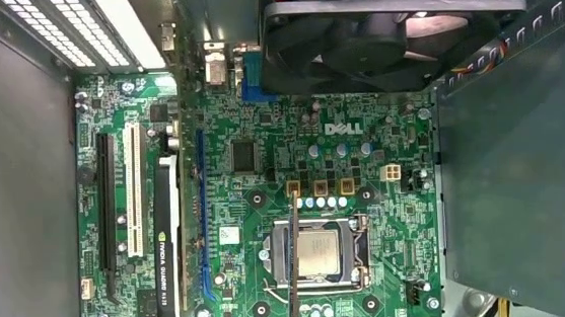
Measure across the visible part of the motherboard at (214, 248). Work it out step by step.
Physical span ≈ 24.4 cm
Edges: (80, 252), (438, 244)
Span in the image = √((438 - 80)² + (252 - 244)²) = 358 px
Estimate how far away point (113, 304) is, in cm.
26.6
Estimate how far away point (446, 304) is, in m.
0.29
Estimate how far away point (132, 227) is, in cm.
25.7
